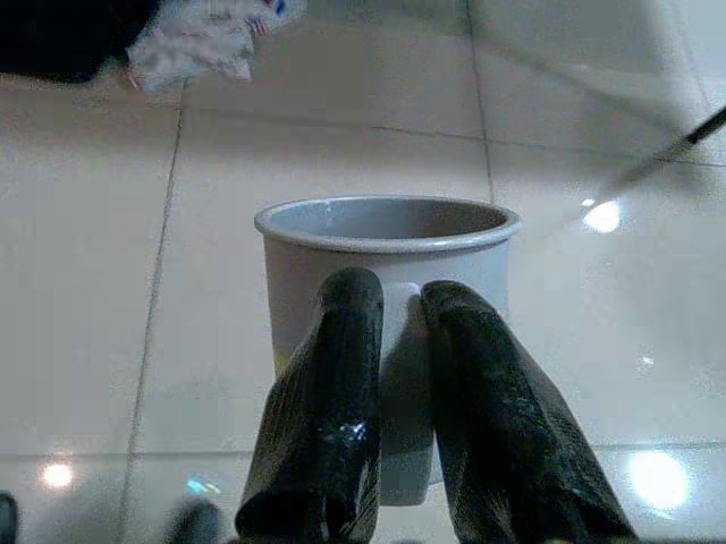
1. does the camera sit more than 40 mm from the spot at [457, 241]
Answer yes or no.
yes
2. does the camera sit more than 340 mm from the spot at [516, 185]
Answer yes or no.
yes
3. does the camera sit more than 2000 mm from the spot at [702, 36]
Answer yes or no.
no
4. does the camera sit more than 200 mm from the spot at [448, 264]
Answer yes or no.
no
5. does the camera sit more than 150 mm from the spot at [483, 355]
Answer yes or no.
no
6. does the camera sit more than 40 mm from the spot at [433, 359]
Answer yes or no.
yes
